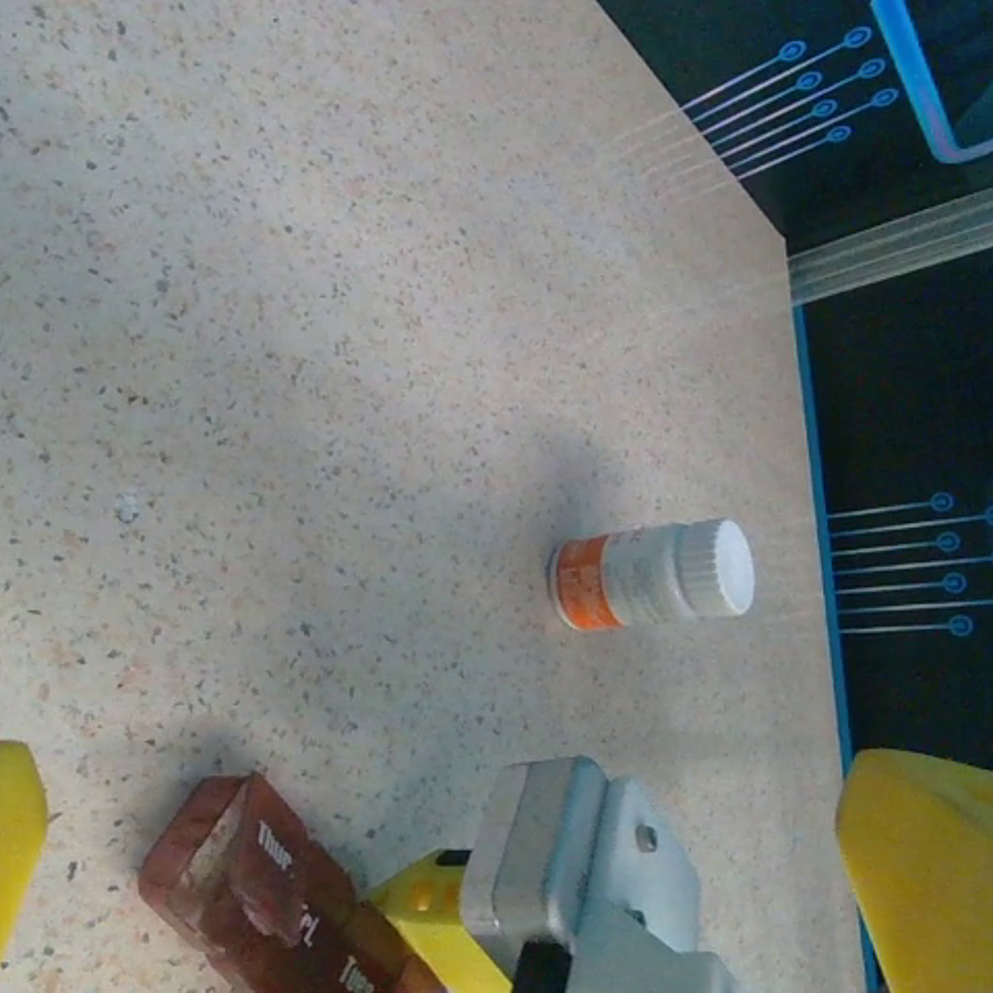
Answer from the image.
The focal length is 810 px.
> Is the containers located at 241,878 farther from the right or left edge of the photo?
right
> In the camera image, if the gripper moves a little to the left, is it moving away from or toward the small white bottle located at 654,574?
away from
